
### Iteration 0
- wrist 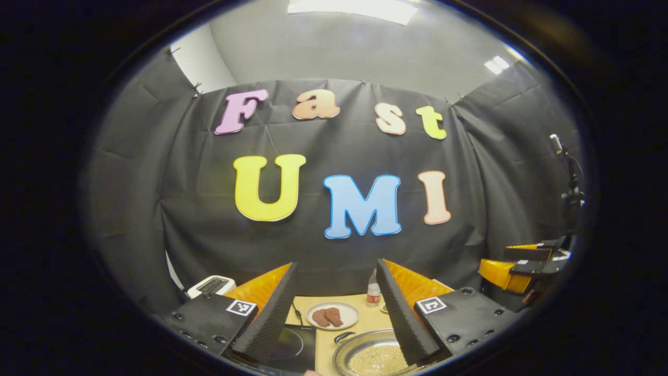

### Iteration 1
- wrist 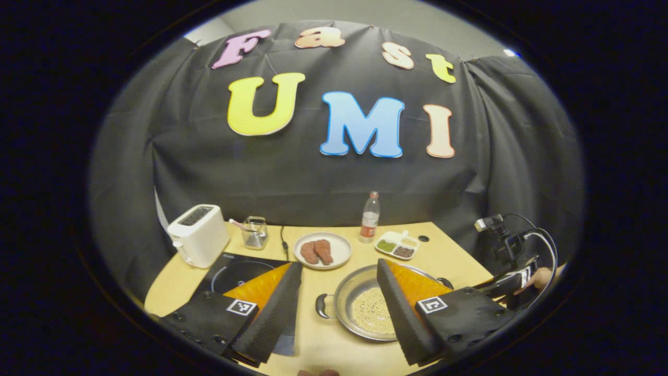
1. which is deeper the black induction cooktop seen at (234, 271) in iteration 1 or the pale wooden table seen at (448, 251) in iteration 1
pale wooden table
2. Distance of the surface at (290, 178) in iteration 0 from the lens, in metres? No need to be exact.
0.70
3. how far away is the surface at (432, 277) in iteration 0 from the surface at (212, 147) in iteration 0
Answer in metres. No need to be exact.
1.44
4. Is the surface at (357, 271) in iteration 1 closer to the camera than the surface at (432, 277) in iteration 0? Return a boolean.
True
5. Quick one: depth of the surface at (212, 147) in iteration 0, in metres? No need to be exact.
0.68
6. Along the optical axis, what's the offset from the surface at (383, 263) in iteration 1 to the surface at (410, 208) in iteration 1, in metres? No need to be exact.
0.62
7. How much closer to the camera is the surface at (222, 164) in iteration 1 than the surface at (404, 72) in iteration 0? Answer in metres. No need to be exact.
0.87
